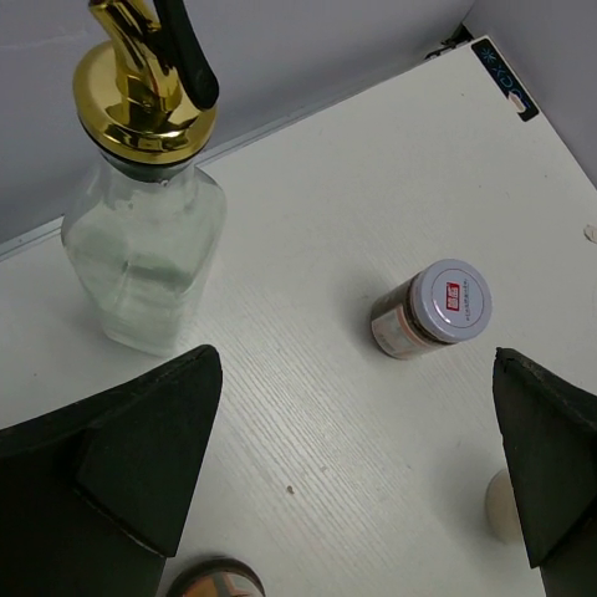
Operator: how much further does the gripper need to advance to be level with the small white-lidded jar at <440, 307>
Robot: Still 135 mm.
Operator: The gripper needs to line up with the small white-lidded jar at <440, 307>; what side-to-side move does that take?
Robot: Looks like 53 mm right.
